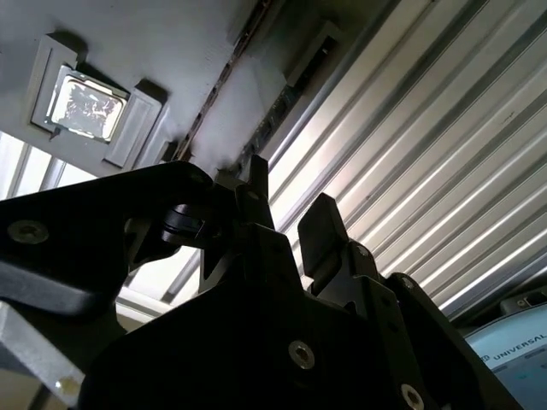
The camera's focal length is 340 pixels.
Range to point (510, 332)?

Somewhere near 27.9 centimetres.

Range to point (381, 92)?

Somewhere near 20.6 centimetres.

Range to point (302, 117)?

Somewhere near 21.3 centimetres.

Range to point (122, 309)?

Somewhere near 30.1 centimetres.

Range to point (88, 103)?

Somewhere near 18.9 centimetres.

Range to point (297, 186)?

Somewhere near 24.0 centimetres.

